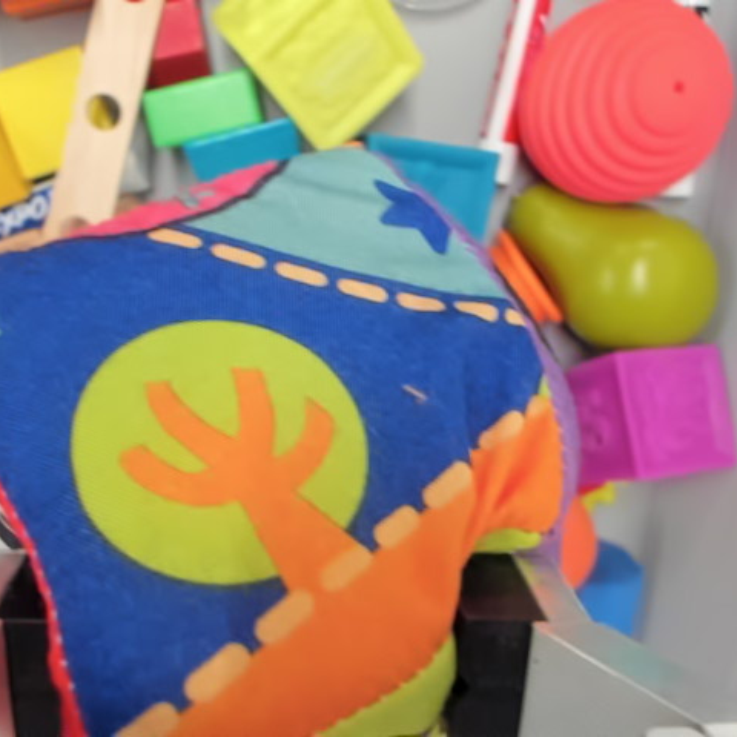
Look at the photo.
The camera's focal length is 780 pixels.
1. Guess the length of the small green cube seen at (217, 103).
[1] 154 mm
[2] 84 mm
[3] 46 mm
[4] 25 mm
3
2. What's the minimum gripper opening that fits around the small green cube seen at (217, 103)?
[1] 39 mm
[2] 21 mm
2
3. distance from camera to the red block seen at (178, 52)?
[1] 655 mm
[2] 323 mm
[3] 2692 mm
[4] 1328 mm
2
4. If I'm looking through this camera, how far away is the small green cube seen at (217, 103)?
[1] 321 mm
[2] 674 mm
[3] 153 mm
1
